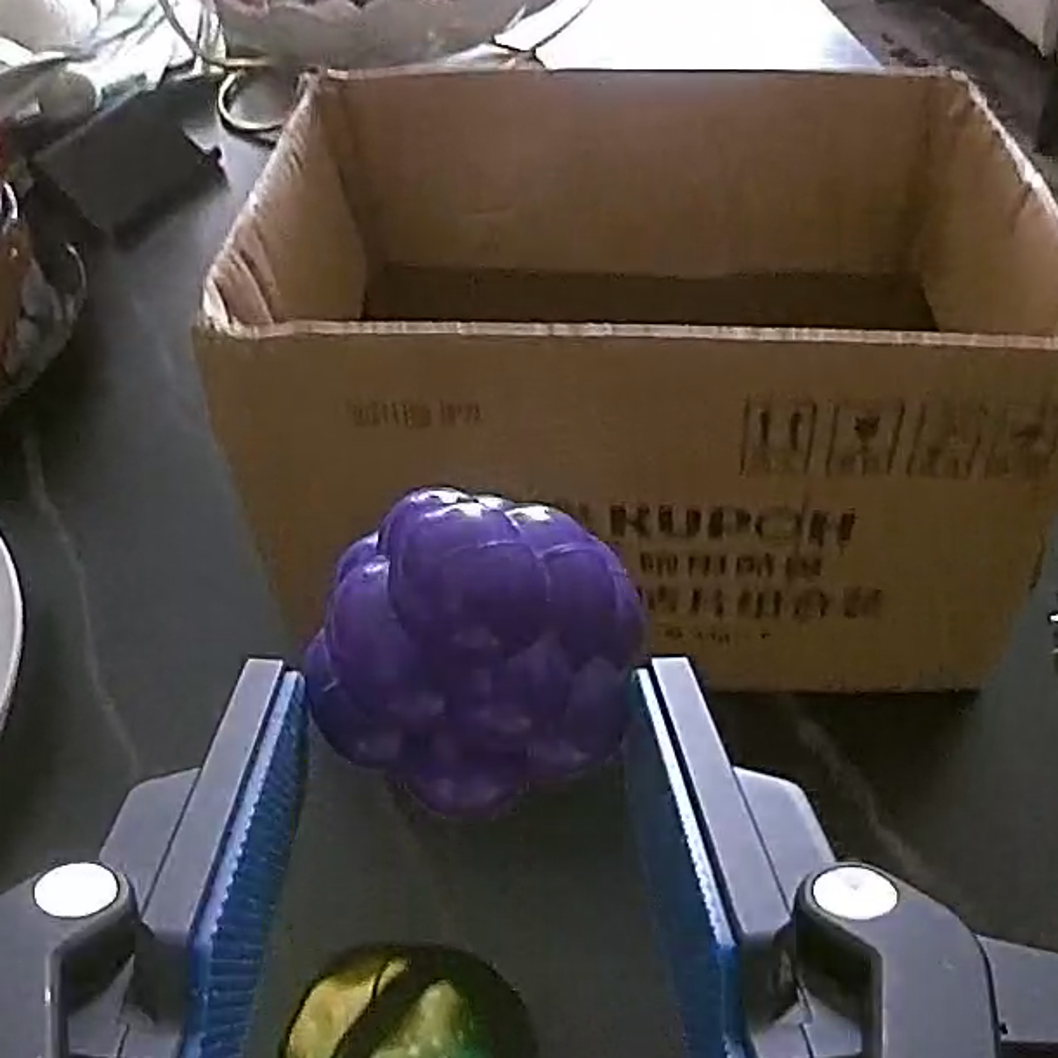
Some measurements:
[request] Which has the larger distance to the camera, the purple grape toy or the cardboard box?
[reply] cardboard box
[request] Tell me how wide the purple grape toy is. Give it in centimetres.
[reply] 4
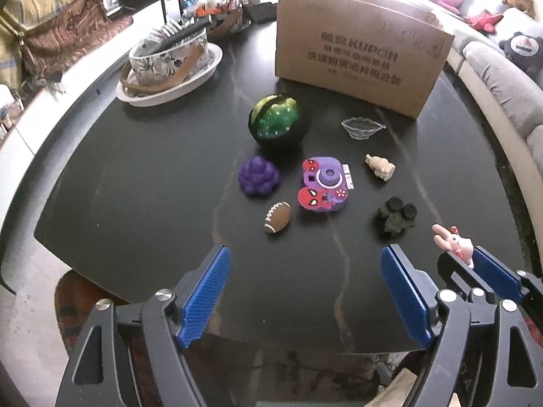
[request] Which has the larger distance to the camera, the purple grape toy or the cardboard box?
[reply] cardboard box
